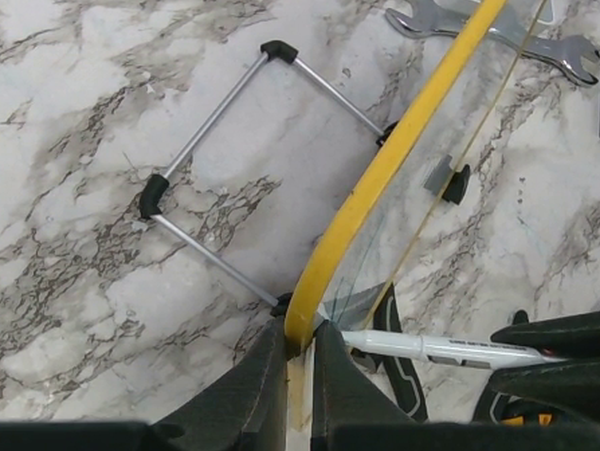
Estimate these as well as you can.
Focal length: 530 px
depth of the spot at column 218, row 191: 325 mm
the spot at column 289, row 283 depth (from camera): 325 mm
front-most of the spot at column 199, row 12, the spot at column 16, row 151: The spot at column 16, row 151
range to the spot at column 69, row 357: 272 mm
